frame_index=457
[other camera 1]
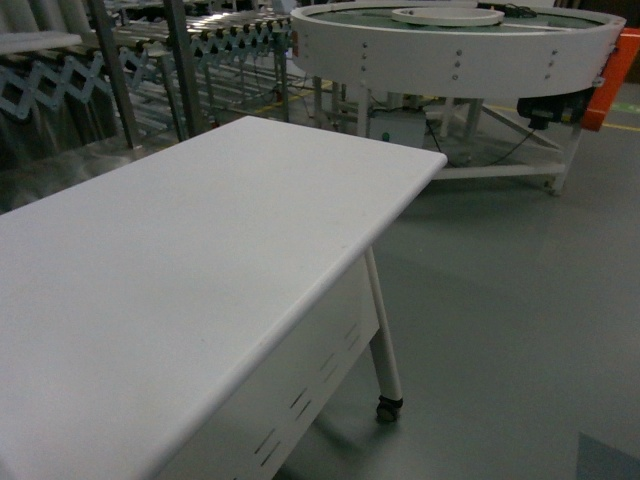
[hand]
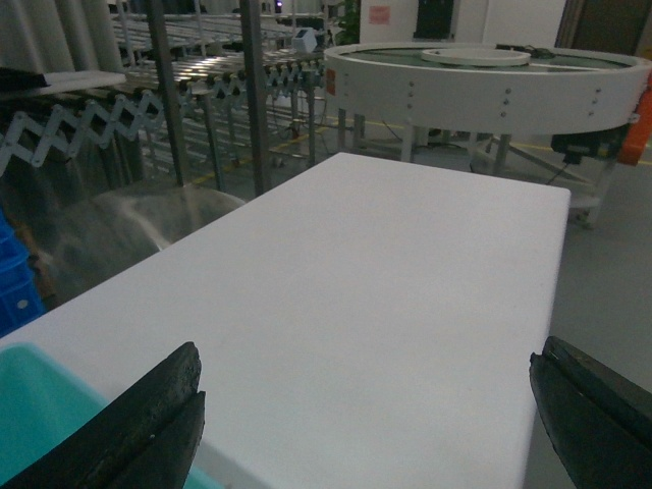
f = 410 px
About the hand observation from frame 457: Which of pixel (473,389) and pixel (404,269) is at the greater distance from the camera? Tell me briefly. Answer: The farther one is pixel (404,269).
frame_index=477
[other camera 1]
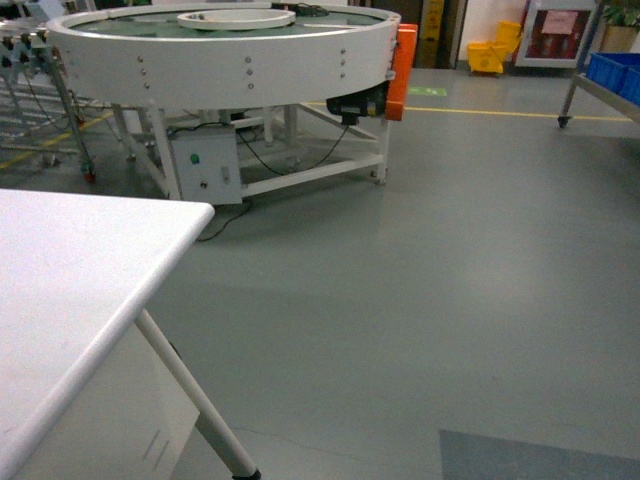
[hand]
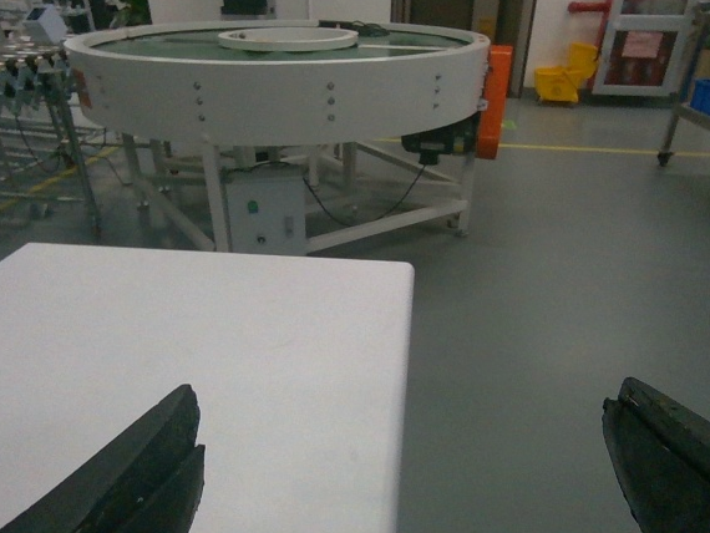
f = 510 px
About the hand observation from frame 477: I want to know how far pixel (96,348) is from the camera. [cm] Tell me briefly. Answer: 45.8 cm or so.
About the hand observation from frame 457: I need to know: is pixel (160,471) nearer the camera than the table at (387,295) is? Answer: Yes.
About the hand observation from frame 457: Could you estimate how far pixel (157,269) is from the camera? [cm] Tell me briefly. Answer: The depth is 53.0 cm.
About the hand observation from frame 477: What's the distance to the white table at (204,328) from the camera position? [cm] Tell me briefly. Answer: Somewhere near 48.2 cm.
